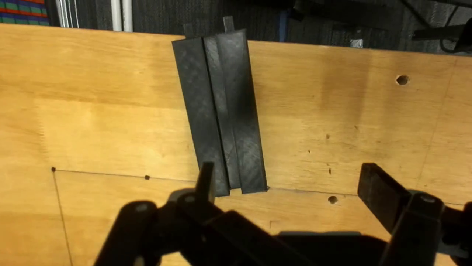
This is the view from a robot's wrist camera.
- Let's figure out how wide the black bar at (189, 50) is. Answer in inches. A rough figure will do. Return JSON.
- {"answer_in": 1}
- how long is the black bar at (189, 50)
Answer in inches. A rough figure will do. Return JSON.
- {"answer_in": 6}
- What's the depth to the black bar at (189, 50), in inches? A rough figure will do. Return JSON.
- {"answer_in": 9}
